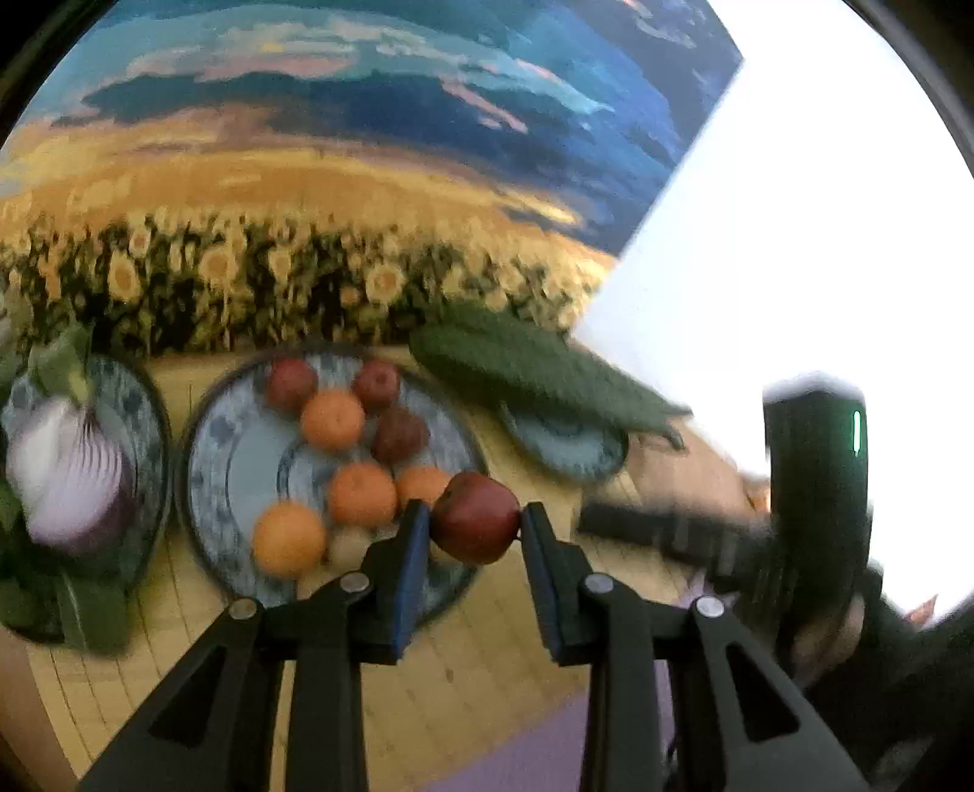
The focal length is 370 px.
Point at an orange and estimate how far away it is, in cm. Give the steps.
Pixel: (333, 419)
Endpoints: (332, 389), (332, 452)
Size in pixels = 452 − 389 = 63 px
Physical size ≈ 3.3 cm
Distance = focal length × physical size ÷ size in pixels = 370 × 3.3 ÷ 63 = 19.4 cm
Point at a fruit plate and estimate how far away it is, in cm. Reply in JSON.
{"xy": [245, 457], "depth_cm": 17.2}
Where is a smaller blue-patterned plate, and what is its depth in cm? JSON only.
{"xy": [573, 449], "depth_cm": 29.8}
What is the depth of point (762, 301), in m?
0.310
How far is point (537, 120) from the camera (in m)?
0.174
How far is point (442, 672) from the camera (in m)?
0.161
